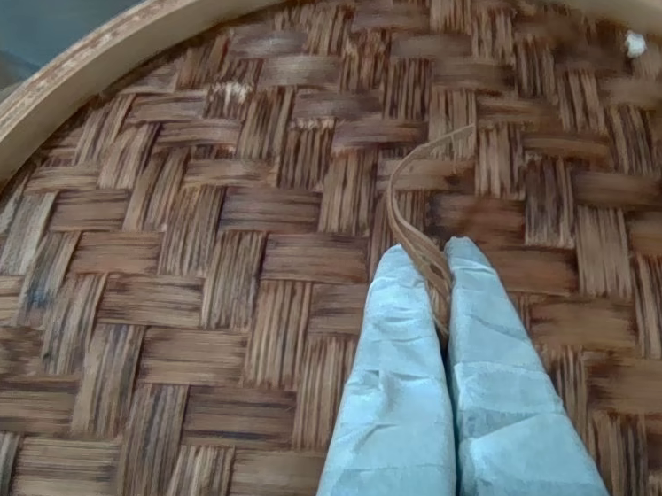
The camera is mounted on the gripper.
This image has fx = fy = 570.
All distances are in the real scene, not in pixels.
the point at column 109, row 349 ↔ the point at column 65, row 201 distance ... 5 cm
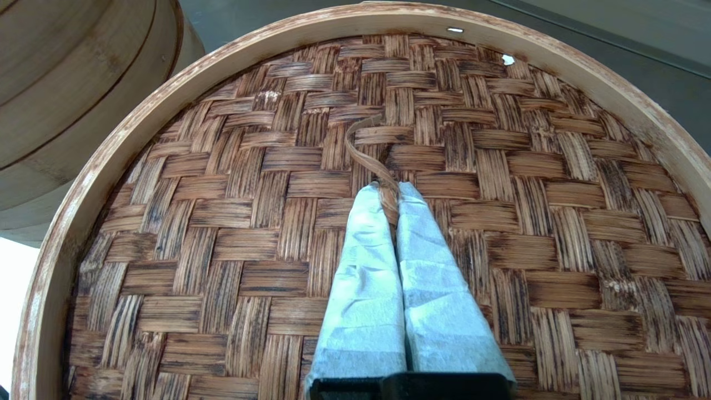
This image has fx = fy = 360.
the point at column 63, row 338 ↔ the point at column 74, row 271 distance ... 3 cm
